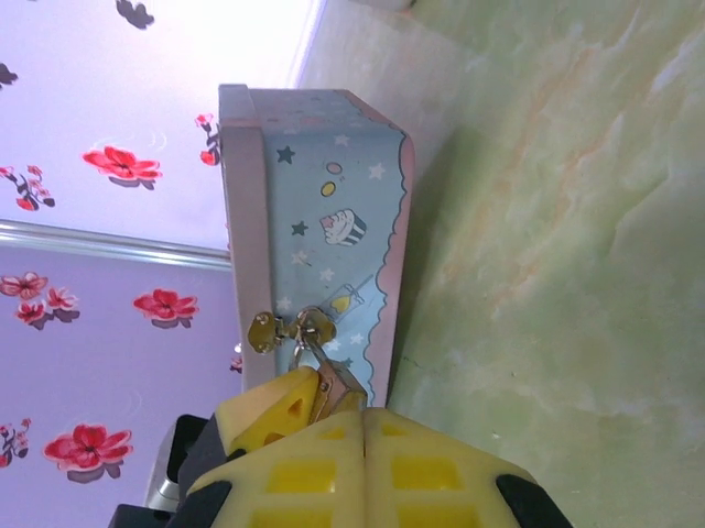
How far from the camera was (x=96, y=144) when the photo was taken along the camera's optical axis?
26.84 inches

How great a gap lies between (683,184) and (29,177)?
2.916ft

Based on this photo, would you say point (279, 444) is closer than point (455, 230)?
Yes

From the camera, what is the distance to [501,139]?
7.42 inches

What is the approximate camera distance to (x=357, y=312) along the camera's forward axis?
20.3 centimetres

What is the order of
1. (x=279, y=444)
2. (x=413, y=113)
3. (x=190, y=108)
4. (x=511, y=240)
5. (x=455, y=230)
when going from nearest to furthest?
1. (x=279, y=444)
2. (x=511, y=240)
3. (x=455, y=230)
4. (x=413, y=113)
5. (x=190, y=108)

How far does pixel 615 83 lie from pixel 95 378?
0.830m

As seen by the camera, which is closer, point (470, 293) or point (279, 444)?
point (279, 444)

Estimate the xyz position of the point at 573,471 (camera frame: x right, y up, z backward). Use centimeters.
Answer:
(6.9, -6.6, -13.5)

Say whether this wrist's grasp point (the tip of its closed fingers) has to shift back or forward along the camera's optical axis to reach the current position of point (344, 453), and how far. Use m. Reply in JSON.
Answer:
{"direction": "back", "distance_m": 0.021}

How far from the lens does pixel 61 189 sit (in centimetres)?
74.5

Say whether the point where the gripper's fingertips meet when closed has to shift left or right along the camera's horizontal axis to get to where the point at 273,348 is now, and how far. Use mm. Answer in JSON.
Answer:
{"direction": "left", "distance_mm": 38}

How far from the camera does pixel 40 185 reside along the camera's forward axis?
0.733 metres

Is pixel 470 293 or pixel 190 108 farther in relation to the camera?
pixel 190 108

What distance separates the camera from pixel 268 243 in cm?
17.5

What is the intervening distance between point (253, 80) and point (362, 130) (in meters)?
0.521

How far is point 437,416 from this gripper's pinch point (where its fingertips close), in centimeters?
12.4

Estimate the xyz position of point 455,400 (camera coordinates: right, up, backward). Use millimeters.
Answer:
(45, -62, -194)

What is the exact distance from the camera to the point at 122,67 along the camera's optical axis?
58.6 centimetres

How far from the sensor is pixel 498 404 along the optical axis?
0.556ft

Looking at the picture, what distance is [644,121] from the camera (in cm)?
12.8

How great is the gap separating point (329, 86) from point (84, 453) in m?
0.658

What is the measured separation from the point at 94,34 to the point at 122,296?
0.465 meters

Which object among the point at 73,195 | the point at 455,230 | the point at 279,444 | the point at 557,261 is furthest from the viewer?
the point at 73,195

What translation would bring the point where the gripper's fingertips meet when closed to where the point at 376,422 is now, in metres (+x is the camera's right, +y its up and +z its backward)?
(0.002, 0.006, 0.010)

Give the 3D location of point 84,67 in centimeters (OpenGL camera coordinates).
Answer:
(-37.1, 27.0, -58.1)

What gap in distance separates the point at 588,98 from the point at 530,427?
0.387 ft
